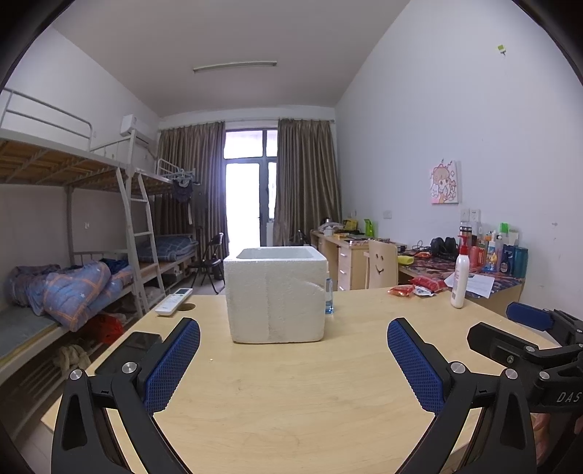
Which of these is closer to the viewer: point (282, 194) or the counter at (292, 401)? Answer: Closer: the counter at (292, 401)
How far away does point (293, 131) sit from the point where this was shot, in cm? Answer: Its depth is about 353.9 centimeters.
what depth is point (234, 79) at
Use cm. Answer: Somewhere near 253.3 centimeters.
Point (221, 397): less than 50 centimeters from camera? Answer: yes
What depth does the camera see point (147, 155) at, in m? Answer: It's about 3.091 meters away.
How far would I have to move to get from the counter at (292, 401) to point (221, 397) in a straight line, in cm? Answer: 9.5 centimeters
